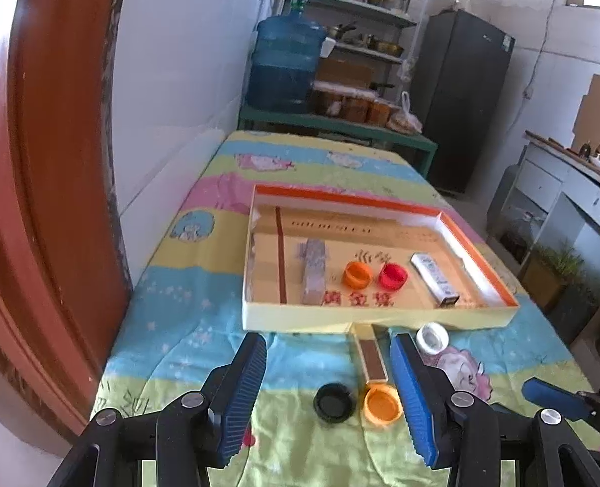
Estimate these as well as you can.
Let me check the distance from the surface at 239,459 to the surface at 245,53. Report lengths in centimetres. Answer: 104.0
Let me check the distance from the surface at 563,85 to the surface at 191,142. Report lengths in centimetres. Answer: 237.6
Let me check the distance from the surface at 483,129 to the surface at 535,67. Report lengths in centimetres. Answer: 73.6
